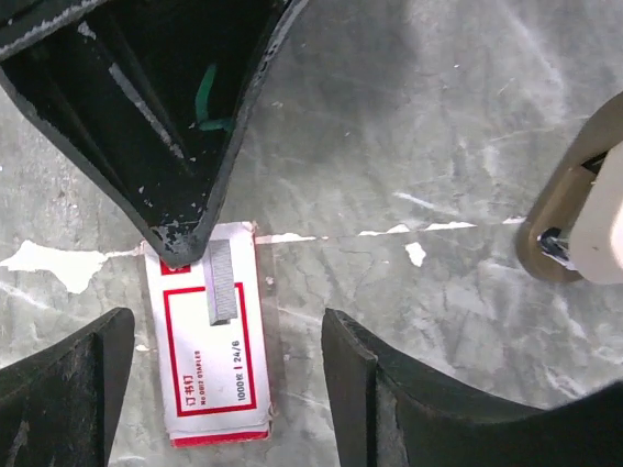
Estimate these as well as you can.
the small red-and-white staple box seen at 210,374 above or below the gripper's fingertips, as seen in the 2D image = below
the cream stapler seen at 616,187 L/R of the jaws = right
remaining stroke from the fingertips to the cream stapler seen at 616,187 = 2.4 cm
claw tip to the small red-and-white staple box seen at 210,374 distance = 2.7 cm
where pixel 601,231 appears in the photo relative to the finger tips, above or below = above
